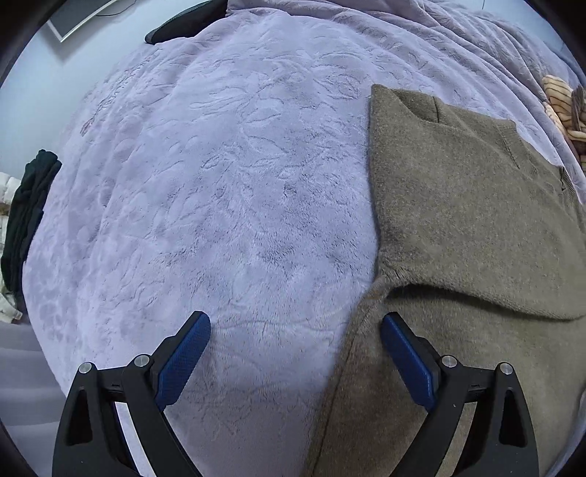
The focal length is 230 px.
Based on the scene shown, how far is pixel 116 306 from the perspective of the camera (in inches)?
5.05

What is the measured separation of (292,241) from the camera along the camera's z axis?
126 millimetres

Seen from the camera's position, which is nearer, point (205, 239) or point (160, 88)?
point (205, 239)

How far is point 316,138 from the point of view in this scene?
0.143 metres

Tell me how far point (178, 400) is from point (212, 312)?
67 millimetres

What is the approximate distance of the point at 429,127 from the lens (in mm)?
129

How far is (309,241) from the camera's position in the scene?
0.412ft

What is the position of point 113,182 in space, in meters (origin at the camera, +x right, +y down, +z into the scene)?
(-0.176, -0.065, 0.161)

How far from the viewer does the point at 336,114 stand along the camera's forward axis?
14.8 centimetres

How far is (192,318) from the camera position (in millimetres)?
98

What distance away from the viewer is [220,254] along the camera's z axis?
0.424ft

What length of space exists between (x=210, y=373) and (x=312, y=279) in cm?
8.2

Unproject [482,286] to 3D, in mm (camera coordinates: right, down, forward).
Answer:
(109, 22, 95)

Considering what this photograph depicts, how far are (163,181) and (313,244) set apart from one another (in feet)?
0.413

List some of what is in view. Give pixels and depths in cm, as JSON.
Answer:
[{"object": "sweater", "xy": [457, 205], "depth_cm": 11.1}, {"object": "lilac plush blanket", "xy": [227, 176], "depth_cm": 14.3}]

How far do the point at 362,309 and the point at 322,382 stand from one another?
0.146 feet

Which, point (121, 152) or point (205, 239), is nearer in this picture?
point (205, 239)

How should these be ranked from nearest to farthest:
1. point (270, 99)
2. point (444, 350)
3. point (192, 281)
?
1. point (444, 350)
2. point (192, 281)
3. point (270, 99)
